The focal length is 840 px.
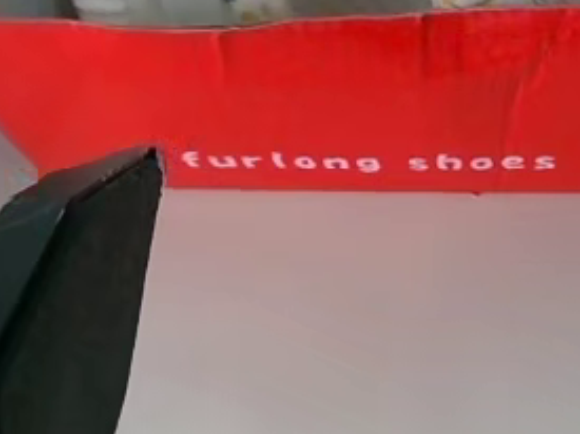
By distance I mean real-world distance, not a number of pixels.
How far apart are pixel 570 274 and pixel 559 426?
0.037 metres

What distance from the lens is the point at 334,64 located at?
168 mm

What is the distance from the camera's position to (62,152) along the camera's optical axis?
0.207 meters

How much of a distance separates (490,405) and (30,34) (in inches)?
5.09

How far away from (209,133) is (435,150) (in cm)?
5.3

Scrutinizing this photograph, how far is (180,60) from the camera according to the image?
170mm

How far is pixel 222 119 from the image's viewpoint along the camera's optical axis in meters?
0.189

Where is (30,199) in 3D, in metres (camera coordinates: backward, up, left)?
(-0.083, 0.002, 0.025)

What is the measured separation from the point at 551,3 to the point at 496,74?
19 millimetres

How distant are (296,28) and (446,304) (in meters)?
0.083

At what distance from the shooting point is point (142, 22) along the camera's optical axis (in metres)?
0.190

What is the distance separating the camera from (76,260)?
0.077 metres

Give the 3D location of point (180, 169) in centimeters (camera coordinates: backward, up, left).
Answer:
(-21.1, 1.2, 2.7)

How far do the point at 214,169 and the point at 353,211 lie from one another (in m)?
0.037

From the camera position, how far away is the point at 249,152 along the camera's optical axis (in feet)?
0.660

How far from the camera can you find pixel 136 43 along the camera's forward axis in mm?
166

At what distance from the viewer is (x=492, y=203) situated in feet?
0.702

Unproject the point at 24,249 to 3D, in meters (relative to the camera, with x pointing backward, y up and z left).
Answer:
(-0.074, -0.003, 0.022)
